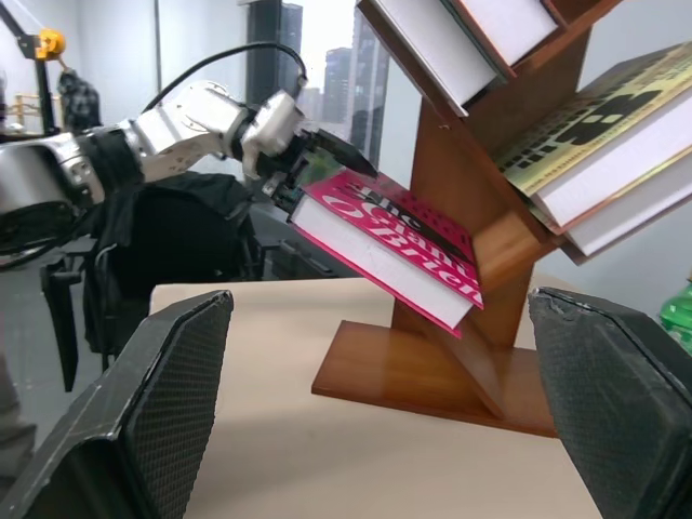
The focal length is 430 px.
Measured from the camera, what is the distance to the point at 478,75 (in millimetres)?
272

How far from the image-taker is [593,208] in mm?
277

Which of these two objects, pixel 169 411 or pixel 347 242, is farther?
pixel 347 242

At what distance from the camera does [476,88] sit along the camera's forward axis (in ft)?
0.904

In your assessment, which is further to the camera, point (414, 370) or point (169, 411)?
point (414, 370)

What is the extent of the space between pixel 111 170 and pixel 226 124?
0.108m

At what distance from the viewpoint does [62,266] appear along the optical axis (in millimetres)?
986

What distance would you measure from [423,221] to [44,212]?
336 millimetres

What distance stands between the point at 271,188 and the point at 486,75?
211mm

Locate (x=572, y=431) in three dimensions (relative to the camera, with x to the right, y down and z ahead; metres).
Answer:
(0.044, 0.033, 0.081)

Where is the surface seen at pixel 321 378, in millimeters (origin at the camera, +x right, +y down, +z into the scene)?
(-20, 123, 443)

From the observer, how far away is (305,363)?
1.575 feet

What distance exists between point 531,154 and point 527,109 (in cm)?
11.5

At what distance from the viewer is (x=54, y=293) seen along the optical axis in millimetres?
973

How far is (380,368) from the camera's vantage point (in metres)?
0.471

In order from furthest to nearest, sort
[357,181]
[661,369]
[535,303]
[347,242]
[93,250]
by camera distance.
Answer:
[93,250] > [357,181] > [347,242] > [535,303] > [661,369]

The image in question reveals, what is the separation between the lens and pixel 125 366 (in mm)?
67

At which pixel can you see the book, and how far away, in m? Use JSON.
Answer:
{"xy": [389, 242], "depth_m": 0.333}
